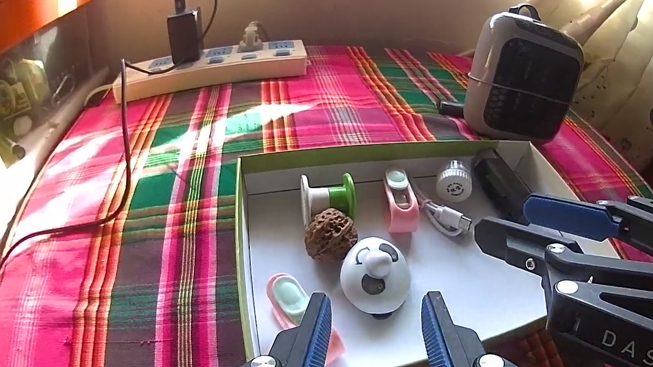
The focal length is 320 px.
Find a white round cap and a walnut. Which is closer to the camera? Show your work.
White round cap: pixel (454, 183), depth: about 22.7 cm
Walnut: pixel (330, 234), depth: about 17.4 cm
Compare the depths: 17.4 < 22.7
Closer to the camera: walnut
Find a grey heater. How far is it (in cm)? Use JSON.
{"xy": [525, 93], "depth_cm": 27.4}
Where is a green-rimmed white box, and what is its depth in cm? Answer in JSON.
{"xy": [241, 262], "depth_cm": 14.8}
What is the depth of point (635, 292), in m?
0.077
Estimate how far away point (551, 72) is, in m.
0.256
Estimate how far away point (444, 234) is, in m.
0.220
